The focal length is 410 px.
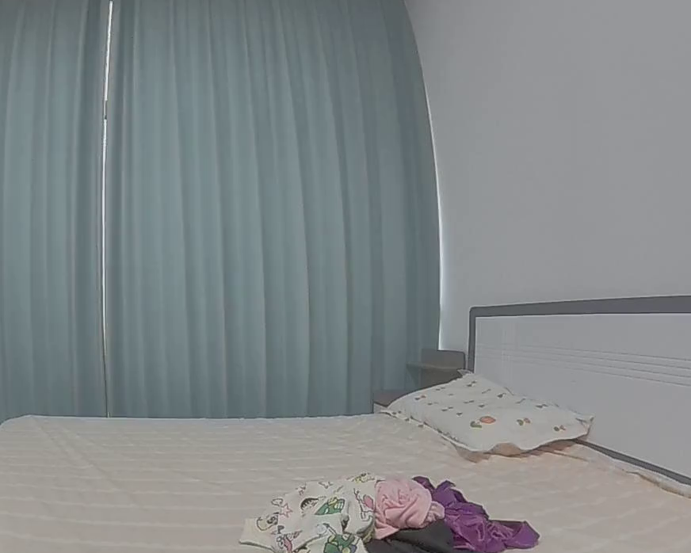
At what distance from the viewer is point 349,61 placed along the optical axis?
2283mm

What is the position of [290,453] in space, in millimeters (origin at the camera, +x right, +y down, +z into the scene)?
(-138, 503, 1115)

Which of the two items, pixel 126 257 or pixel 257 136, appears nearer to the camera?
pixel 126 257

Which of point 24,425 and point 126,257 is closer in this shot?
point 24,425

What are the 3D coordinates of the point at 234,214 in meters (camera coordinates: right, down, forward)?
(-0.515, -0.309, 1.964)

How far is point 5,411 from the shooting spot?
1469mm

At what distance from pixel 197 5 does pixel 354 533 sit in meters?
2.554

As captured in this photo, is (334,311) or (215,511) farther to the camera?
(334,311)

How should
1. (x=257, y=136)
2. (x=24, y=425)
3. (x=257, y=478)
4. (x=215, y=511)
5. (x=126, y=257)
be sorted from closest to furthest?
(x=215, y=511), (x=257, y=478), (x=24, y=425), (x=126, y=257), (x=257, y=136)

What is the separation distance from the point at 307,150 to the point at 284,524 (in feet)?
6.097

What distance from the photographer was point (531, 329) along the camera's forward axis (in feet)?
5.147

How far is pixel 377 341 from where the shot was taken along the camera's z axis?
84.25 inches

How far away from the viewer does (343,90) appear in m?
2.243

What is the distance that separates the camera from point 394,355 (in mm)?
2166

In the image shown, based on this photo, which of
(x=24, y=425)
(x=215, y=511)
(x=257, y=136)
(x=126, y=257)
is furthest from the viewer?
(x=257, y=136)

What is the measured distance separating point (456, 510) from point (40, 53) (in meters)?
2.666

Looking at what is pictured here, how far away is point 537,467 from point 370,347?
1.158 m

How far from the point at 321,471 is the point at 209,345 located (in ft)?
3.512

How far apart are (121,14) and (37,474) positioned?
7.730ft

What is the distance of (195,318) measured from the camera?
184.2 centimetres

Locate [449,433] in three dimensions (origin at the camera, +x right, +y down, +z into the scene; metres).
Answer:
(0.349, 0.473, 1.287)

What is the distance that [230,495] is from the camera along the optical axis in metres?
0.759

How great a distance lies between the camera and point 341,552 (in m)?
0.481
